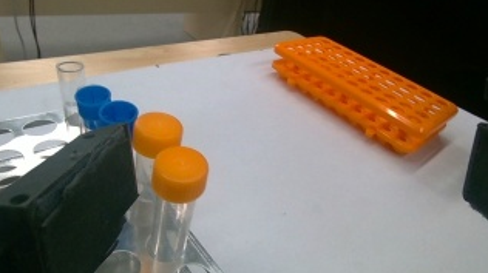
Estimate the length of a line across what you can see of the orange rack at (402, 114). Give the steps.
Physical size ≈ 24.2 cm
Edges: (275, 48), (436, 133)
Size in pixels = √((436 - 275)² + (133 - 48)²) = 182 px
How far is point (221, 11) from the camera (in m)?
1.88
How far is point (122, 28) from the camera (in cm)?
215.5
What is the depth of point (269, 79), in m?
0.50
